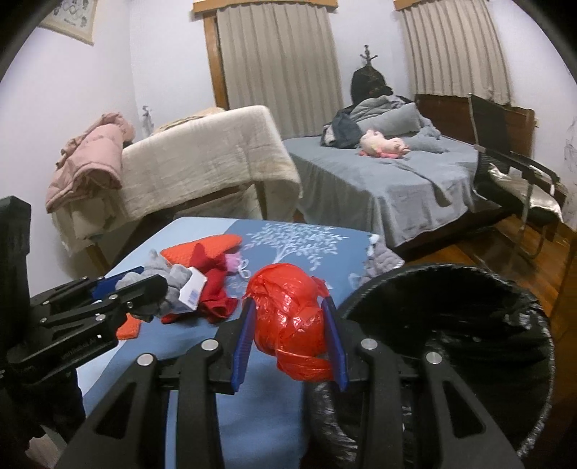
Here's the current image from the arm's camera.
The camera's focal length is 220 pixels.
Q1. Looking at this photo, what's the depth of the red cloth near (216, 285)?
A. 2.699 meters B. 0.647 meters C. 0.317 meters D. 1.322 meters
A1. C.

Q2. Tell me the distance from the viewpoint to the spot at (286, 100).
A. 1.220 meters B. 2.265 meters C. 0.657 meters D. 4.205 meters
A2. B.

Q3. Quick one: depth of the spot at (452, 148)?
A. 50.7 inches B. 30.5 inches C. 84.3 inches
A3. A.

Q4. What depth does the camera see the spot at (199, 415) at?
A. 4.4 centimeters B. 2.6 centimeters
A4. A.

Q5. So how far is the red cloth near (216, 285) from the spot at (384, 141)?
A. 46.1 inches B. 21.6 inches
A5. A.

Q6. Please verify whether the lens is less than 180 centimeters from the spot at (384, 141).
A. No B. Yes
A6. B.

